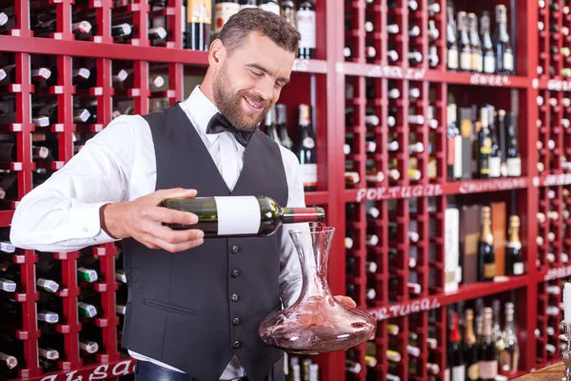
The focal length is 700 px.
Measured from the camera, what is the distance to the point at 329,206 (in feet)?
9.09

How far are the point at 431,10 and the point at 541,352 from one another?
204 cm

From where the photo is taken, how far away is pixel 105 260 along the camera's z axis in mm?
2162

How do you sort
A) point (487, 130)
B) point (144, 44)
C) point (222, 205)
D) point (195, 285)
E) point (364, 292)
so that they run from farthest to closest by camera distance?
point (487, 130) > point (364, 292) > point (144, 44) > point (195, 285) > point (222, 205)

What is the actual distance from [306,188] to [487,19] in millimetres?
1538

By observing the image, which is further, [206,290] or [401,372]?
[401,372]

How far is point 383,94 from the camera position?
2980mm

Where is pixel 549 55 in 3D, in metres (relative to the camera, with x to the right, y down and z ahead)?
(1.49, -0.76, 3.95)

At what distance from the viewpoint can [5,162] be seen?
6.59 feet

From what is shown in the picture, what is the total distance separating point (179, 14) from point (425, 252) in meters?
1.58

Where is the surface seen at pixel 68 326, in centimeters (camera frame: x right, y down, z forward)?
(-65, 40, 209)

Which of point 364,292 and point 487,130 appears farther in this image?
point 487,130

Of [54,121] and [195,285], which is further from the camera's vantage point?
[54,121]

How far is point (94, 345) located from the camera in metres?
2.17

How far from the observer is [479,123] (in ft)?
11.8

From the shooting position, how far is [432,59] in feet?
10.5

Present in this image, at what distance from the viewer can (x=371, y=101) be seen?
3.02m

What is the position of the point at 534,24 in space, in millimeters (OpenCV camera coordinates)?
(1321, -882, 3711)

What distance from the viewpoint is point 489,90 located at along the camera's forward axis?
3895 millimetres

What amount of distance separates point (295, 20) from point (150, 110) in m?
0.74

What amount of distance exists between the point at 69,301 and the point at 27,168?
1.36 feet

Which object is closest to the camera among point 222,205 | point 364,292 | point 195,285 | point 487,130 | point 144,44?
point 222,205

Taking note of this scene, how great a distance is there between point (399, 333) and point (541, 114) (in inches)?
61.5
